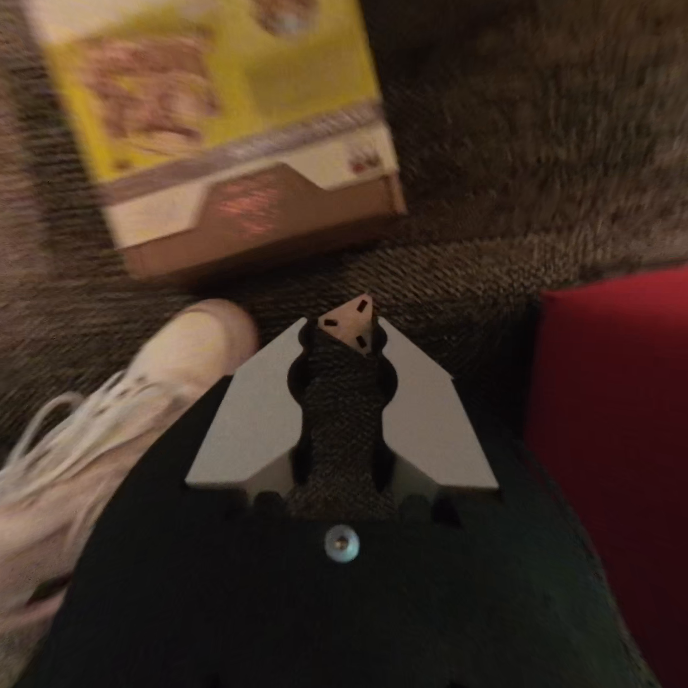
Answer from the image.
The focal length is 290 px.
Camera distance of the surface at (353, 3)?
0.177 m
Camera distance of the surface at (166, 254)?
0.211 m
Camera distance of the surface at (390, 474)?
0.074 m
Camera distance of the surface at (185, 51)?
0.178 m
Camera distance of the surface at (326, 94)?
0.182 m
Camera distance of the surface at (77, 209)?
0.262 m
